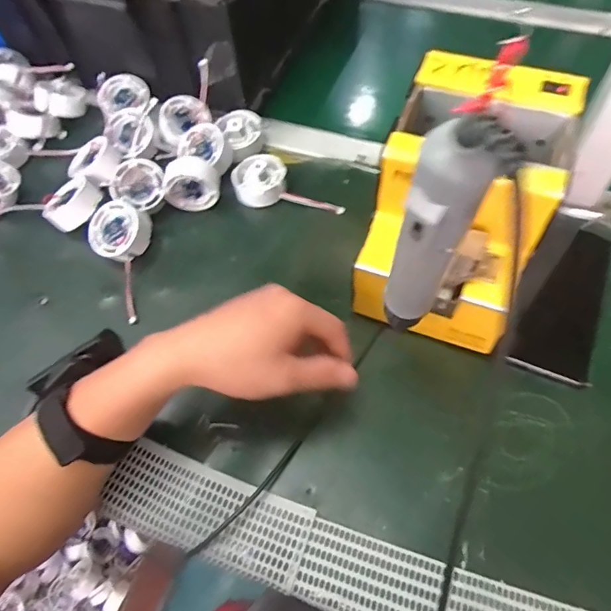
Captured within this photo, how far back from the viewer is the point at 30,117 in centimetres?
59.7

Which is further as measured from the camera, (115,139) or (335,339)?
(115,139)

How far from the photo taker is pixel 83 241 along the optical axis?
502 millimetres

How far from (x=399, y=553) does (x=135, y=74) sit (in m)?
0.60

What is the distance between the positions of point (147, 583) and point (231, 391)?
0.66 m

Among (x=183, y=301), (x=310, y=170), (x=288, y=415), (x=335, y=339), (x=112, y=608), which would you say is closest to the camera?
(x=335, y=339)

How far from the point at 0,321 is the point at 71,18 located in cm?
33.6

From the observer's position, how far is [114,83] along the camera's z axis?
0.58m

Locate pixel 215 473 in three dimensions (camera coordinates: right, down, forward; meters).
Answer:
(-0.071, 0.131, 0.379)

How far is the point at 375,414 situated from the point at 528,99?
10.72 inches

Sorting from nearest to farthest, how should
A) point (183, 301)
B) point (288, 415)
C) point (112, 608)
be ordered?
1. point (288, 415)
2. point (183, 301)
3. point (112, 608)

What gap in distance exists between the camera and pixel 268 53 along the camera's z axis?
0.59 m

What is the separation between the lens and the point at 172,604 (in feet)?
3.15

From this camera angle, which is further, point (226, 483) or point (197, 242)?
point (197, 242)

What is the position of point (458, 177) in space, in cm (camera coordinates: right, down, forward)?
(6.0, -5.0, 19.0)

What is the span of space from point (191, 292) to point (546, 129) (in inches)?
13.33

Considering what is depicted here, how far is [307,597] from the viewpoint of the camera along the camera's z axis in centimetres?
33.2

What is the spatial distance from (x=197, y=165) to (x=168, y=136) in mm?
76

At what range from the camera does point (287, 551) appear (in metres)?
0.35

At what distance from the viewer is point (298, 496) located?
1.205 ft

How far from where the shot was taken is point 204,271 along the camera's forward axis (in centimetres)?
48.6

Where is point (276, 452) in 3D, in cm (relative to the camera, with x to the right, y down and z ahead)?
(-2.2, 11.5, 37.9)
